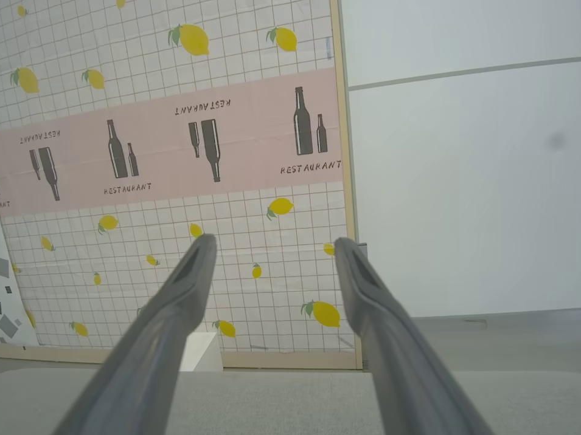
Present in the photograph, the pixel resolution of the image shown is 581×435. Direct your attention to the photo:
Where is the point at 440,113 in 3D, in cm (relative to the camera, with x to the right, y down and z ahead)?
(45.5, -31.8, 94.6)

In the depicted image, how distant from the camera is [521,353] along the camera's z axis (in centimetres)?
98.7

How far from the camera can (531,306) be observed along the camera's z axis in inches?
41.05

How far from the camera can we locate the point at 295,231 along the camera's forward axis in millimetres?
908

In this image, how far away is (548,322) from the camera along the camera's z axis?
1.052m

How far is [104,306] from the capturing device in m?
1.038

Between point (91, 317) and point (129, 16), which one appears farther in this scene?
point (91, 317)

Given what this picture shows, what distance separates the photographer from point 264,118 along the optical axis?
0.857 meters

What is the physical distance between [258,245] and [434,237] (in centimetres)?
57.8

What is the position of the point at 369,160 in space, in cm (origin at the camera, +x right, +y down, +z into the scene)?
(25.5, -18.3, 99.3)

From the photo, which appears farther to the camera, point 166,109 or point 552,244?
point 552,244

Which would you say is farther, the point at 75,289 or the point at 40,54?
the point at 75,289

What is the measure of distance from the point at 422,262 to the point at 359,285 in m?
1.055

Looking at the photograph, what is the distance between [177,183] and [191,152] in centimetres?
10.9

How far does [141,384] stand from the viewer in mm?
60

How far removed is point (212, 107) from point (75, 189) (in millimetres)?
560

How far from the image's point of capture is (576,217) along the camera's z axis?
3.193ft
